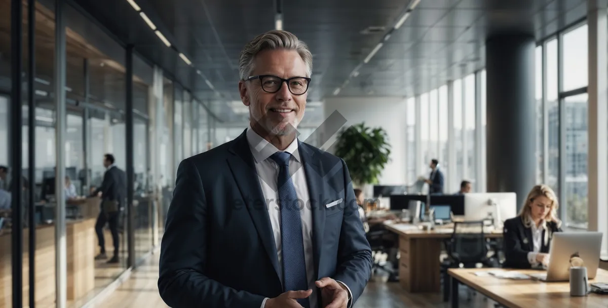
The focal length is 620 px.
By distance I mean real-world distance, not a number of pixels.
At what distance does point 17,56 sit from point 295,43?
4102 millimetres

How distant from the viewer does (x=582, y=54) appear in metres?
8.98

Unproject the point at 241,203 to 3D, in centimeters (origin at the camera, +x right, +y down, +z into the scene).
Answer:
(-15, 12, 153)

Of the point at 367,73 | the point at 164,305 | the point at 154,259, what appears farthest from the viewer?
the point at 367,73

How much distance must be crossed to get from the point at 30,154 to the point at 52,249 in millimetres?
1264

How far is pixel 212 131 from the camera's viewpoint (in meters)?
21.0

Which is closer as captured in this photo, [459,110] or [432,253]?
[432,253]

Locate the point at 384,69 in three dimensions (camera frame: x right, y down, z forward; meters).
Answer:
(1.67, -1.76, 12.91)

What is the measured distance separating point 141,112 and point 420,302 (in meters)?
5.49

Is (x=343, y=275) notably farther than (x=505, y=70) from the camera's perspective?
No

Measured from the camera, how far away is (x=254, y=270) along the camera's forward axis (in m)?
1.51

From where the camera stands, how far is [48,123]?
19.1 ft

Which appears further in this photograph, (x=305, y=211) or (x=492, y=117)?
(x=492, y=117)

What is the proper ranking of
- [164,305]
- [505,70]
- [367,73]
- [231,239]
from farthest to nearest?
[367,73]
[505,70]
[164,305]
[231,239]

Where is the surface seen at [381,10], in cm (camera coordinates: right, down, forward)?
(94, -175, 759)

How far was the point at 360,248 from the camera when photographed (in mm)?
1685

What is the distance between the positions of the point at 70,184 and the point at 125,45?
3.32 m

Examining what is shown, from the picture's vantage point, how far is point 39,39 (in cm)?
560

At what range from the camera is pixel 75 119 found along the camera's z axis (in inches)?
264

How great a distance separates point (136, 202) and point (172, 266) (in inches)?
353

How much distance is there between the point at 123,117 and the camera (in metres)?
9.14

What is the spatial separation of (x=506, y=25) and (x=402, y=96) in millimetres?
10228

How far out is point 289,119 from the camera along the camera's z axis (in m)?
1.56
